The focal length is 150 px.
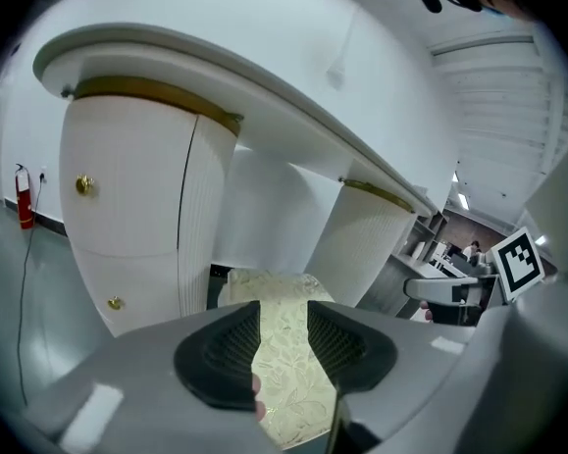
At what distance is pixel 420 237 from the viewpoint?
4.527 ft

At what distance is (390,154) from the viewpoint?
3.352 ft

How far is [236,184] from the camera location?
759mm

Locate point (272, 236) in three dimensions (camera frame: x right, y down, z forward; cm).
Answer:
(-7.5, 6.2, 93.6)

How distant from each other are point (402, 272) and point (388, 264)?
0.470ft

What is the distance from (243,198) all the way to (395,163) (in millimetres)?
1298

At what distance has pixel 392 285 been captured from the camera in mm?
1065

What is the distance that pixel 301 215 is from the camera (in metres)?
0.92

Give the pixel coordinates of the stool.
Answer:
[287, 374]

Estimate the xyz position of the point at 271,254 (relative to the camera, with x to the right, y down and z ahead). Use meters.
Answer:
(-0.086, 0.186, 0.988)

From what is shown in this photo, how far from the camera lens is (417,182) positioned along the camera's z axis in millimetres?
1245

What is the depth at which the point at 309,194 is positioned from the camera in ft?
2.84

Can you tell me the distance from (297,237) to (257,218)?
30.0 cm

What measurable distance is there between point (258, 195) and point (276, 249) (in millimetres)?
380

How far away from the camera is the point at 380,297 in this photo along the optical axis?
114.5 cm
